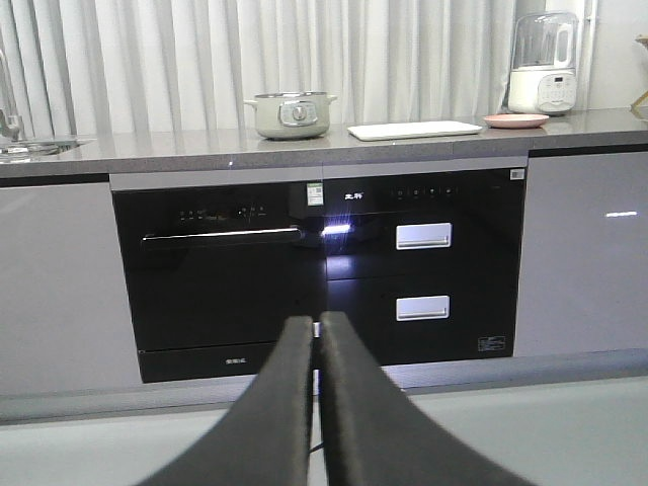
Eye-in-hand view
**Could you estimate how far the cream tray near (415, 130) is from the camera? Use m. Answer in a sentence.**
The z-distance from the camera to the cream tray near (415, 130) is 1.58 metres.

**is pixel (506, 33) behind the lidded pot near (291, 114) depth-wise**
Yes.

**camera to the pink plate near (515, 122) distance pls
Use m. Answer in a sentence.**
The depth of the pink plate near (515, 122) is 1.54 metres.

**Give an estimate of the distance between the lidded pot near (291, 114) and the pink plate near (515, 122). Use m. Answer in a sentence.**
The straight-line distance between the lidded pot near (291, 114) and the pink plate near (515, 122) is 0.69 metres.

**Which is the more faraway one, pixel (179, 338) or pixel (634, 47)? Answer in a sentence.**
Between pixel (179, 338) and pixel (634, 47), the one lying at greater depth is pixel (634, 47).

**please estimate depth for pixel (72, 162)
Use m. Answer in a sentence.**
The scene depth at pixel (72, 162) is 1.35 metres.

**What's the range from the camera to pixel (108, 29)? Use m. Answer in a sentence.**
Pixel (108, 29) lies at roughly 1.85 metres from the camera.

